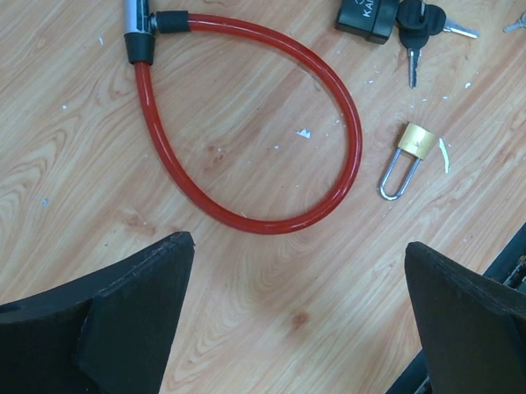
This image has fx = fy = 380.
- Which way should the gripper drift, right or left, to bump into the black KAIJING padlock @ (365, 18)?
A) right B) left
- A) right
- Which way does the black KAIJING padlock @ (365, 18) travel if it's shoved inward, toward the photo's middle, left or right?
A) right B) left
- B) left
